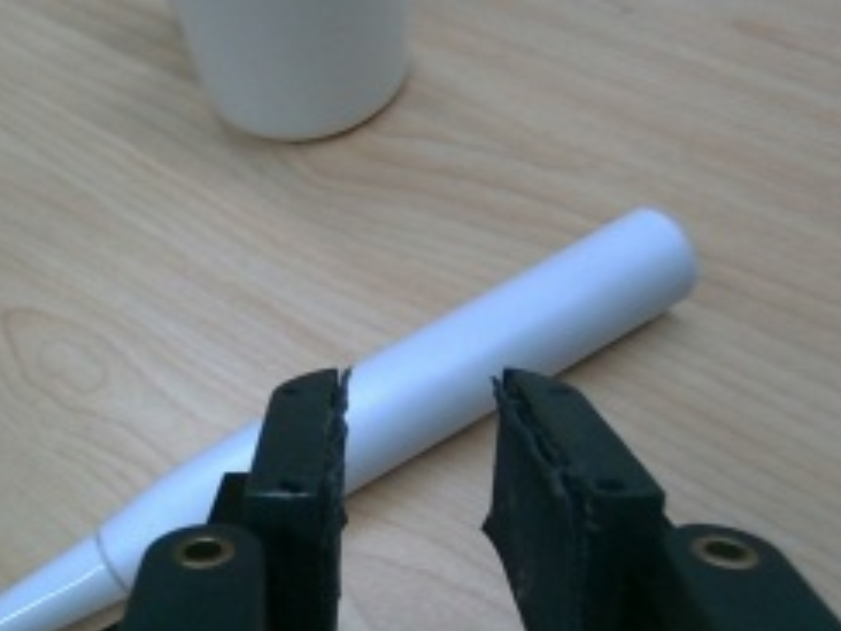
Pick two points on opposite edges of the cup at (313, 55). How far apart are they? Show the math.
True span ≈ 6.6 cm
Edge pixels: (191, 55), (404, 55)
Apparent span = 404 − 191 = 213 px
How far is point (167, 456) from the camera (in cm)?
18.7
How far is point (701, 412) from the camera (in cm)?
17.6
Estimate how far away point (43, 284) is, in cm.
22.4
